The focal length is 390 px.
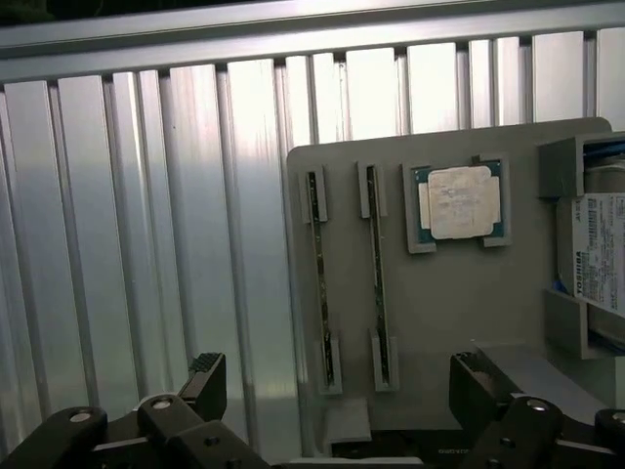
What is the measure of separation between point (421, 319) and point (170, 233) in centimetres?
18.3

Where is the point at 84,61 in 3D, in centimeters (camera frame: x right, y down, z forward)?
(-15.8, -12.4, 26.5)

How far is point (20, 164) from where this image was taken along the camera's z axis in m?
0.274

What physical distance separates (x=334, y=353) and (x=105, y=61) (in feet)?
0.823

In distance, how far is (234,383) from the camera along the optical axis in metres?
0.279

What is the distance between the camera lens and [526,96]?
0.248 metres

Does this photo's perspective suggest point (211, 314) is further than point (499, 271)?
Yes

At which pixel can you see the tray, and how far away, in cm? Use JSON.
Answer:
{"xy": [439, 313], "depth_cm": 25.3}

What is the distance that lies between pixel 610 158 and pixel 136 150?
0.287 metres

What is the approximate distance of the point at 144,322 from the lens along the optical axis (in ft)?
0.916

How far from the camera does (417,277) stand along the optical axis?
0.251 m

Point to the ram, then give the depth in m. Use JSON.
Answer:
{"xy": [320, 283], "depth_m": 0.245}

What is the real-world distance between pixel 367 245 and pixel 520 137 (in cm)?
11.9

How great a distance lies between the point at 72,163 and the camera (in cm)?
27.2

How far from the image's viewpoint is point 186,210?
0.271m

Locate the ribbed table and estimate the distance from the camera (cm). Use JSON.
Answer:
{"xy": [147, 244], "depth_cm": 27.4}

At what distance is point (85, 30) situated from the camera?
0.258 m

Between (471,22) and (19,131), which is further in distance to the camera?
(19,131)

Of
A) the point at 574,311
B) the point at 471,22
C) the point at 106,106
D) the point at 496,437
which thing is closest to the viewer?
the point at 496,437

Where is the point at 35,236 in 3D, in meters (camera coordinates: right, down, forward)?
(-0.202, -0.002, 0.278)
